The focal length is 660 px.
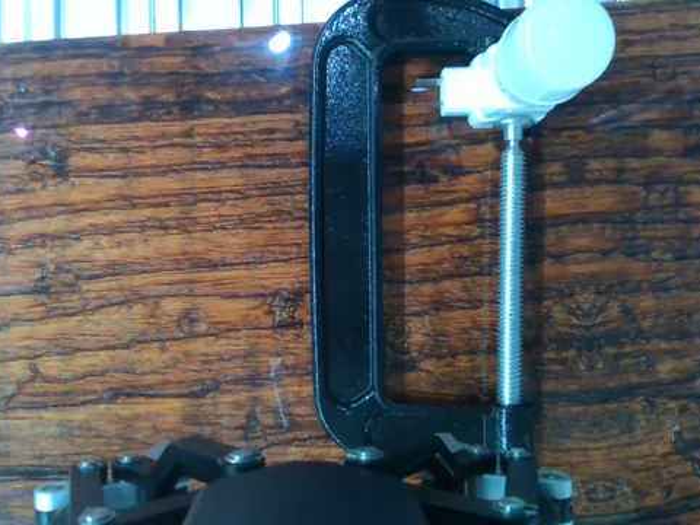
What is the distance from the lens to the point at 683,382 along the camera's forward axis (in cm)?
43.8

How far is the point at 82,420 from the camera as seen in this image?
1.347 feet

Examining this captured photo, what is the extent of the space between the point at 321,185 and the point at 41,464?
9.77 inches

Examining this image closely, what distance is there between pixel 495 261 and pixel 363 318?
93 mm

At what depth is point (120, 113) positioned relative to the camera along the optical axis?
41.2cm

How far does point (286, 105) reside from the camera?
420 mm

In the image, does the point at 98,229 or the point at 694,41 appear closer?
the point at 98,229

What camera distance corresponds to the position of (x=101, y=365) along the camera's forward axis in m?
0.411

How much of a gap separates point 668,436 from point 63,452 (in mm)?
386

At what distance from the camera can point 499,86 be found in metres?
0.362

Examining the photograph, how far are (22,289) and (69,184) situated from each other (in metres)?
0.072

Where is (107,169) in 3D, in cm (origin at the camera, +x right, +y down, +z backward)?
(-15.4, -5.9, -41.1)

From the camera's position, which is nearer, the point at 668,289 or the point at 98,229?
the point at 98,229

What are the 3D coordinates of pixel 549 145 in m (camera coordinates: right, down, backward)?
(0.128, -0.076, -0.432)

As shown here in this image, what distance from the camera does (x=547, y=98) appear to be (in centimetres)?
33.5

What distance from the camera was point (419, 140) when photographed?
426mm

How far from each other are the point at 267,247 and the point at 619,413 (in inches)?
9.83

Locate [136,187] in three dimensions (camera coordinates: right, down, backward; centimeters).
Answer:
(-13.6, -4.8, -41.3)

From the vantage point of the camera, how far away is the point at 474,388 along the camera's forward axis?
429mm

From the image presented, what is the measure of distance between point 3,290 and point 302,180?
0.201 metres

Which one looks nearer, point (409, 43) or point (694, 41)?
point (409, 43)
